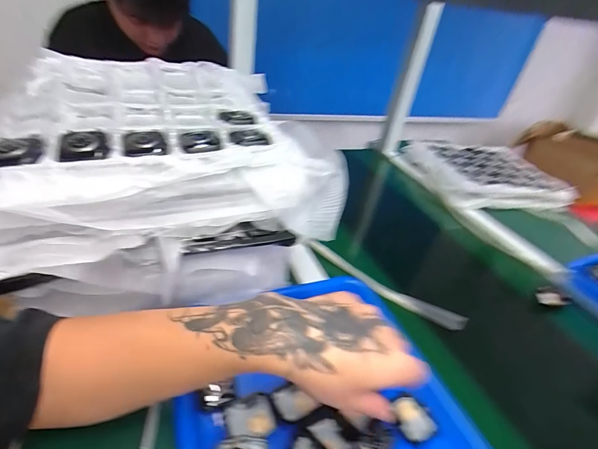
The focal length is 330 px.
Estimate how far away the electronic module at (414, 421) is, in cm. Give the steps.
Edge pixels: (398, 396), (427, 440)
Physical span ≈ 5.2 cm
Span in the image = √((427 − 398)² + (440 − 396)²) = 53 px
Distance from the camera = focal length × physical span / span in the image = 330 × 5.2 / 53 = 32.4 cm
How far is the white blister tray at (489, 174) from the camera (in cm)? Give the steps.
Edge pixels: (400, 149), (577, 195)
Physical span ≈ 46.9 cm
Span in the image = √((577 − 400)² + (195 − 149)²) = 183 px
Distance from the camera = focal length × physical span / span in the image = 330 × 46.9 / 183 = 84.6 cm
